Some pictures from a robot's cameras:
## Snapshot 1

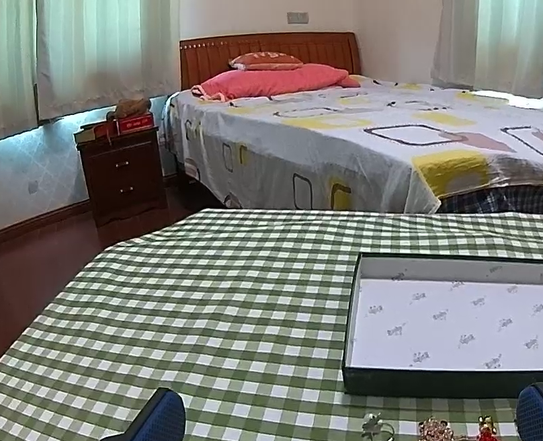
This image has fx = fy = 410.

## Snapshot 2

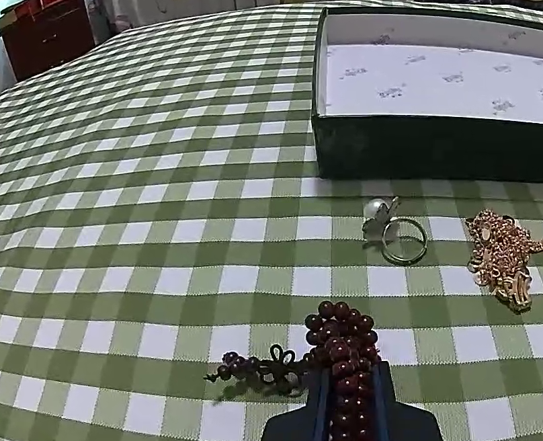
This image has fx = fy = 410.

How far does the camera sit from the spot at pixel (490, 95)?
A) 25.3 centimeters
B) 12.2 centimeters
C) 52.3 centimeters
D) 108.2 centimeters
A)
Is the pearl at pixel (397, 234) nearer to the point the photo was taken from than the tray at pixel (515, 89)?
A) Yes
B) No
A)
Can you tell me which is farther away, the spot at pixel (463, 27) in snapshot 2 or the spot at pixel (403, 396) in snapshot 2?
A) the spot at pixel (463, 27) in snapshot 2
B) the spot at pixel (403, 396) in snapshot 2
A)
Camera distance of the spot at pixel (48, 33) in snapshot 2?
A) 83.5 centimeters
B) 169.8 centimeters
B)
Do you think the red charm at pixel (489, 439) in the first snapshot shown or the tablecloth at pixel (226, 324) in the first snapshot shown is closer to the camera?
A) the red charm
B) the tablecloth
A)
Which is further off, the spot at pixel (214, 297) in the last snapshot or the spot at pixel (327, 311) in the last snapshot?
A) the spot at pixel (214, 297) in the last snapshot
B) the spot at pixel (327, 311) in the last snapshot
A)
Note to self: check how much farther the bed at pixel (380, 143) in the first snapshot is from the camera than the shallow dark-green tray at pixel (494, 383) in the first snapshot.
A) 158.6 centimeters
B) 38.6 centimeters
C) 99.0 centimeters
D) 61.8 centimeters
D)
